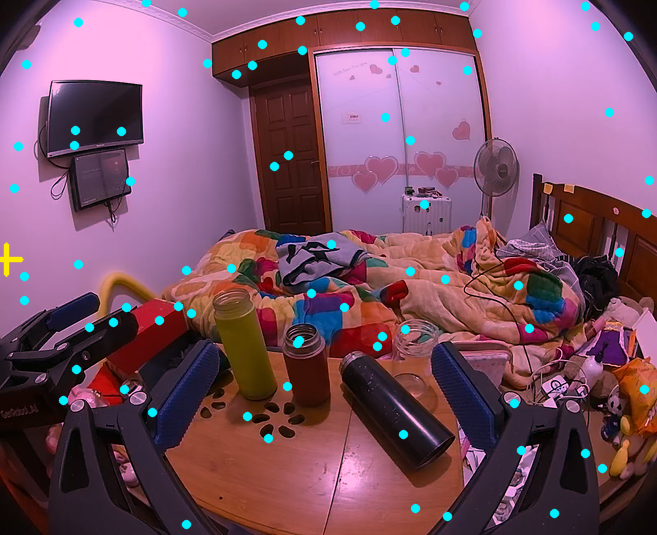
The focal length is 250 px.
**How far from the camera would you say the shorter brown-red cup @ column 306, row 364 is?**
32.2 cm

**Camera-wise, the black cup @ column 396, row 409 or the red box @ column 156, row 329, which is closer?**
the black cup

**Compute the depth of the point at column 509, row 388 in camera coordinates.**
49.1 cm

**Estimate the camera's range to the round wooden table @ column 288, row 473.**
24.8 cm

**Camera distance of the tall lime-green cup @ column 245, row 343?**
33.3 cm

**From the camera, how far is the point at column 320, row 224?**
292.4 cm

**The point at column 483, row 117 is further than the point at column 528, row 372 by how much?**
112.0 cm

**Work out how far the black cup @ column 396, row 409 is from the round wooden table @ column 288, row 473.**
16.4 cm

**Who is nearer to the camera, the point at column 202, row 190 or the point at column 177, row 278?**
the point at column 177, row 278

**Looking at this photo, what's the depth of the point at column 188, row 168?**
175.3 cm

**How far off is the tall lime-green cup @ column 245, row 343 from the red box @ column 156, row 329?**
45.9 cm

